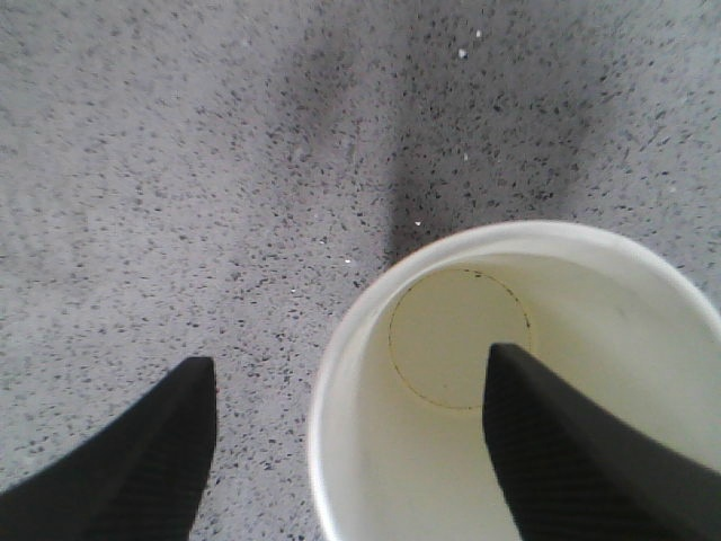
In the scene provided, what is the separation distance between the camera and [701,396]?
12.1cm

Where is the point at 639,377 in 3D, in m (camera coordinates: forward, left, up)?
(0.145, -0.075, -0.033)

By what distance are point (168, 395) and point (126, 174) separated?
0.183m

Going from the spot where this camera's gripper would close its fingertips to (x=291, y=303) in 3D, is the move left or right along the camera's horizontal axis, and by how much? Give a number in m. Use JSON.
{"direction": "left", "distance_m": 0.025}

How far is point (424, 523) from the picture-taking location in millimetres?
160

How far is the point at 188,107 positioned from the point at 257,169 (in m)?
0.042

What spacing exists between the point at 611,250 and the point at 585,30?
0.158 metres

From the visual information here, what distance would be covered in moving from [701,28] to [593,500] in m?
0.233

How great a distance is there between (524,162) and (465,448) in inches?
4.66

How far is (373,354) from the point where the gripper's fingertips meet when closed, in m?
0.111

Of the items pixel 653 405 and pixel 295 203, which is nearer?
pixel 653 405

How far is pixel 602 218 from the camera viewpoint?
23.4 centimetres

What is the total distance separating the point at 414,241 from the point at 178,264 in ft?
0.347

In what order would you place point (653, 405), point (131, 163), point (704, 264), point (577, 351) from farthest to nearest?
point (131, 163) → point (704, 264) → point (577, 351) → point (653, 405)

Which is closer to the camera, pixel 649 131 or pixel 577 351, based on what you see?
pixel 577 351

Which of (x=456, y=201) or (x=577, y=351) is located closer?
(x=577, y=351)

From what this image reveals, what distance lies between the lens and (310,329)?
24.5 cm

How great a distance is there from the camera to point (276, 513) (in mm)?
245

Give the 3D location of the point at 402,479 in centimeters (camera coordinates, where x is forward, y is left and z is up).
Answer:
(17.6, -1.7, -7.3)

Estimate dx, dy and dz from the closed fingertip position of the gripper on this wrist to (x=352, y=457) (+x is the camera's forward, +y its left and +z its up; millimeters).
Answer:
(25, -1, -25)

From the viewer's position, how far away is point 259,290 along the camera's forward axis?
24.7 centimetres

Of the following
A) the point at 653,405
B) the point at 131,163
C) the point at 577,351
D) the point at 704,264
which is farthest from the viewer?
the point at 131,163

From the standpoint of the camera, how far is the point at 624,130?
0.234m

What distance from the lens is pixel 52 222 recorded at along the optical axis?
0.844 ft

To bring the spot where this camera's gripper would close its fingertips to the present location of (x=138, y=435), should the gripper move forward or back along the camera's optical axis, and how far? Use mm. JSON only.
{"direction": "back", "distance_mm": 38}

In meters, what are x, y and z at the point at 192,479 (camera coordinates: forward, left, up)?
(0.099, 0.028, -0.041)

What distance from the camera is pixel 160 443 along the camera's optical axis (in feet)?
0.275
